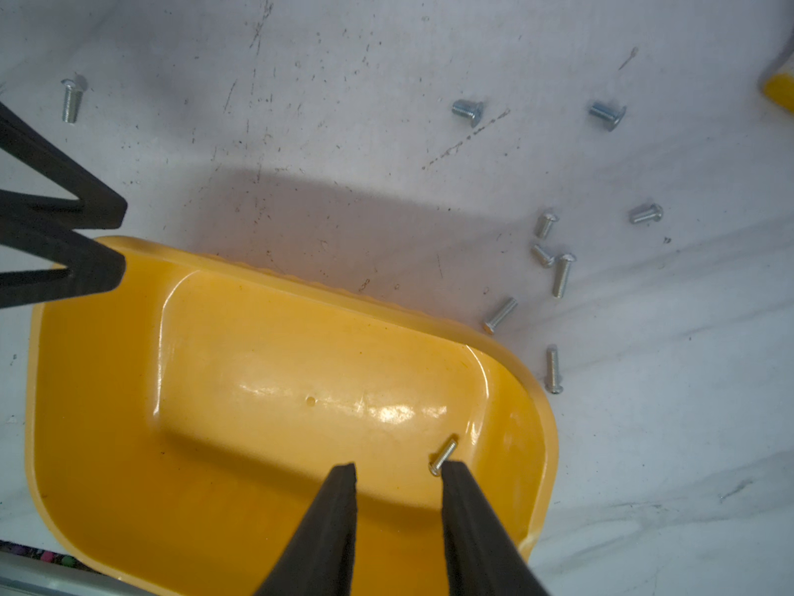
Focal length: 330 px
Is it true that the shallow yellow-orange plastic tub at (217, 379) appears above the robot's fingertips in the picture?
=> yes
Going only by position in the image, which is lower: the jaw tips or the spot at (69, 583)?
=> the spot at (69, 583)
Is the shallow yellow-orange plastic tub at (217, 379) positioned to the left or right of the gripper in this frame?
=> left
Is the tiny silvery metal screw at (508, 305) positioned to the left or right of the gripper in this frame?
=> right
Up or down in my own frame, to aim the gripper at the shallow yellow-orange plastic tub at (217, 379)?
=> down
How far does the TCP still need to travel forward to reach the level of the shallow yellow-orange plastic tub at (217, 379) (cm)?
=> 11.1 cm
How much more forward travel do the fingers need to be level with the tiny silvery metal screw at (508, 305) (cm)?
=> 10.9 cm
